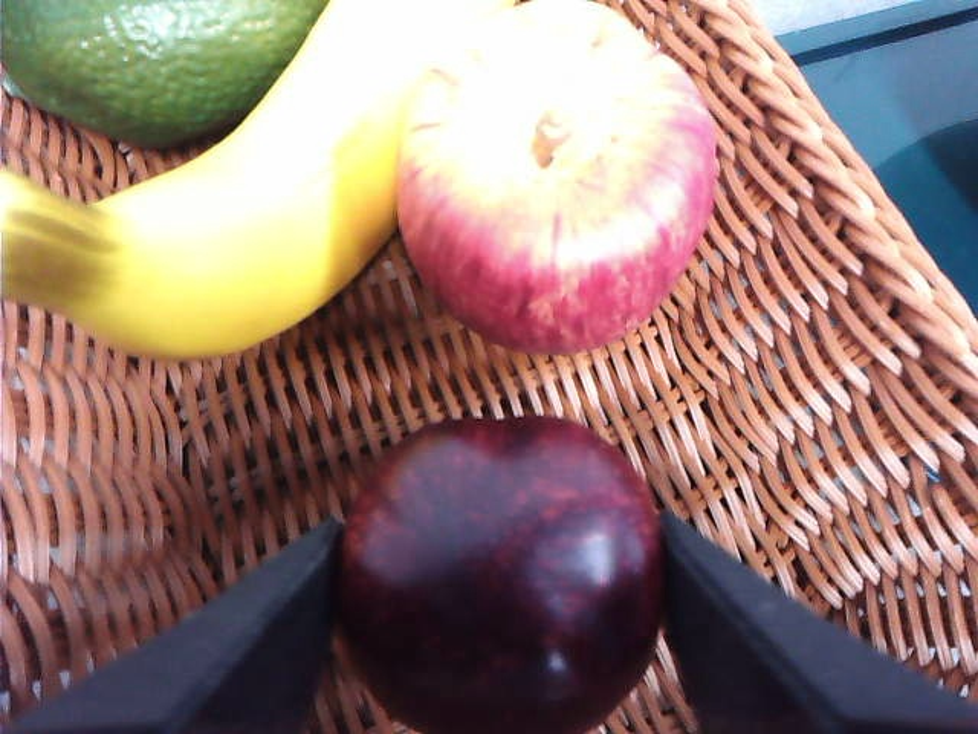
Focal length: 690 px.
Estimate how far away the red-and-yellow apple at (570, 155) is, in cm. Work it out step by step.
True size ~ 6.5 cm
Edge pixels: (443, 300), (661, 54)
Apparent size = sqrt((661 - 443)**2 + (300 - 54)**2) = 329 px
Distance from the camera = focal length * true size / apparent size = 690 * 6.5 / 329 = 13.6 cm
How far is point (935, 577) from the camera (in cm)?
14.5
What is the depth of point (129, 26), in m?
0.160
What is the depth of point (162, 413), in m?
0.168
